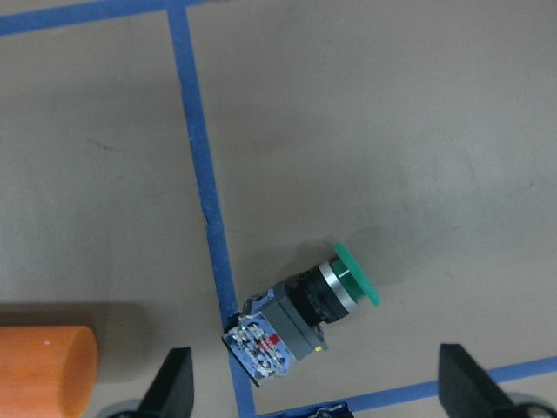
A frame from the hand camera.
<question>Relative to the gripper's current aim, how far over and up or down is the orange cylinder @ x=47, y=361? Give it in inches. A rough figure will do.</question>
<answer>Left 5 in; down 1 in</answer>
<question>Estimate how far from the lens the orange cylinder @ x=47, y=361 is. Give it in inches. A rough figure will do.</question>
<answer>7 in</answer>
